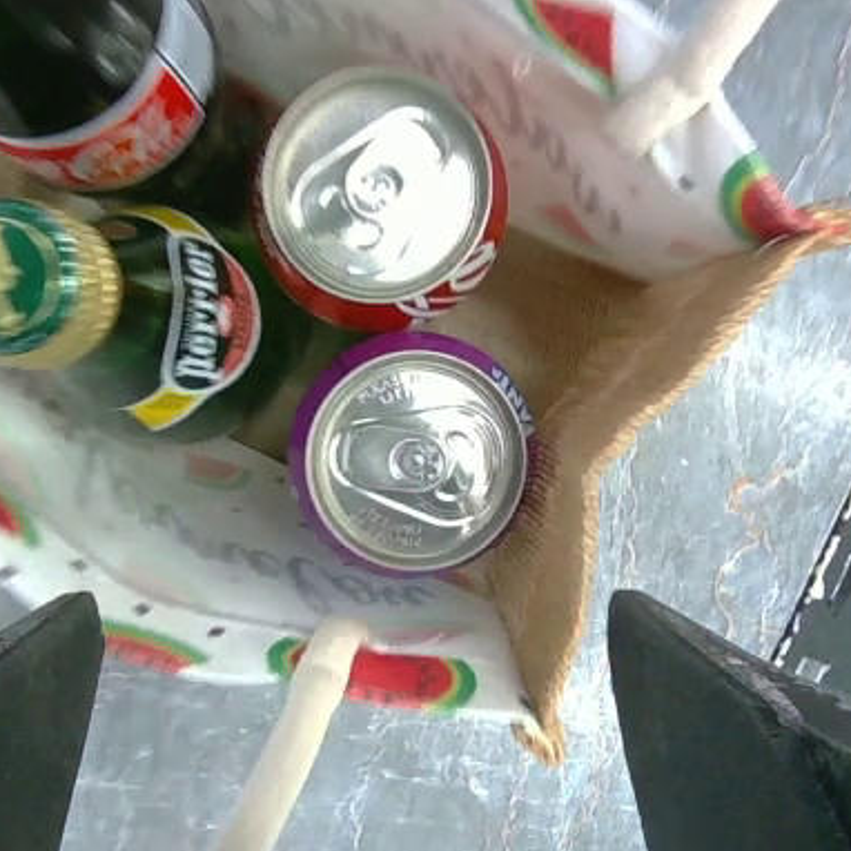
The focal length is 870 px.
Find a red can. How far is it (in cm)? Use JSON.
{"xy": [379, 190], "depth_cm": 20.3}
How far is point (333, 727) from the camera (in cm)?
34.0
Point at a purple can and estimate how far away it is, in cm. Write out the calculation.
Pixel: (415, 457)
Edges: (395, 574), (422, 333)
Size in pixels = √((422 − 395)² + (574 − 333)²) = 243 px
Physical size ≈ 6.0 cm
Distance from the camera = focal length × physical size / size in pixels = 870 × 6.0 / 243 = 21.5 cm
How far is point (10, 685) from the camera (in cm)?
11.0
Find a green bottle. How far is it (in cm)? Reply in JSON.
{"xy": [30, 277], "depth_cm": 13.6}
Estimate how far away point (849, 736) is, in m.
0.084
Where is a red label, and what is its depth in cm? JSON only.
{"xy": [130, 139], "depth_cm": 18.6}
